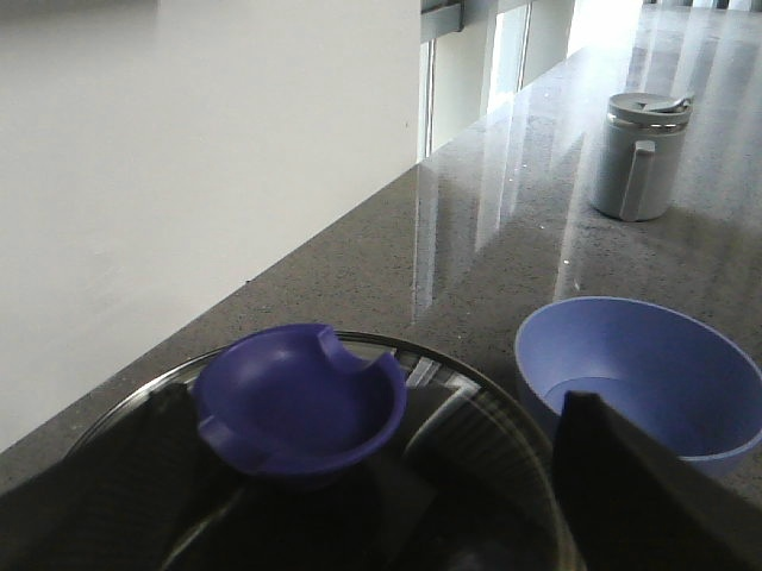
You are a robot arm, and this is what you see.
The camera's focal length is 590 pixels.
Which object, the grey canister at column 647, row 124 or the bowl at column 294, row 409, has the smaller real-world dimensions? bowl
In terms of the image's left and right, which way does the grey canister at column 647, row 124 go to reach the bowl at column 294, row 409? left
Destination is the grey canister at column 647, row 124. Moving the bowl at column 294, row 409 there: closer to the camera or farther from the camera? farther
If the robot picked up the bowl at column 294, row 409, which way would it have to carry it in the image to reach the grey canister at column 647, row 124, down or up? up
